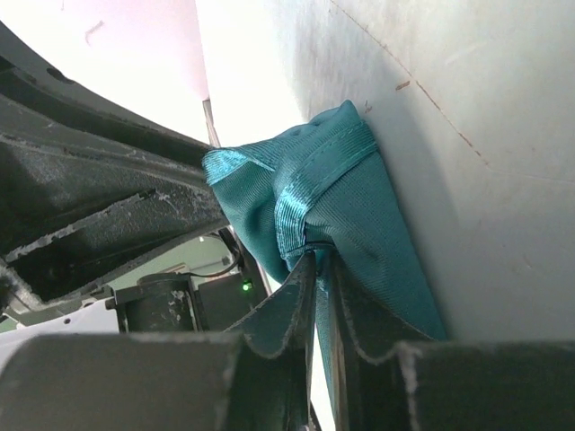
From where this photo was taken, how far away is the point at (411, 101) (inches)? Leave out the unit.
3.4
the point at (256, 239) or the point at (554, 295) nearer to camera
point at (554, 295)
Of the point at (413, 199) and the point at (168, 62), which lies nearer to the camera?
point at (413, 199)
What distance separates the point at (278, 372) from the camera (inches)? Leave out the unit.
1.7
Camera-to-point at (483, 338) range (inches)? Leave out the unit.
3.1
